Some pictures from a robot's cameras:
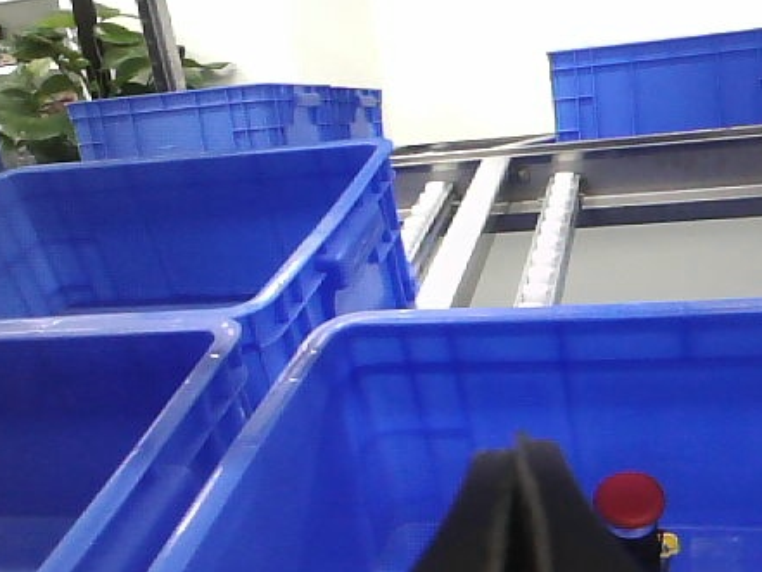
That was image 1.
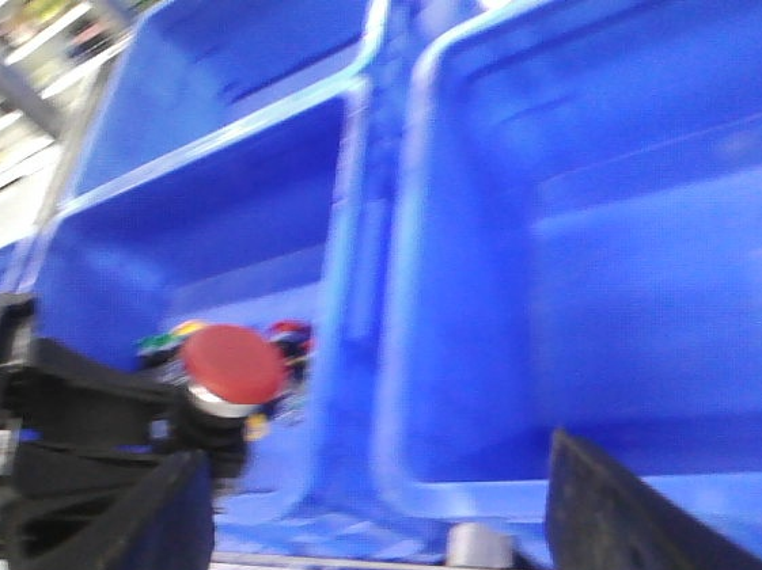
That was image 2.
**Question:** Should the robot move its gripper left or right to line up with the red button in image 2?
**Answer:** left

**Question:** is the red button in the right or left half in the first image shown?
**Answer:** right

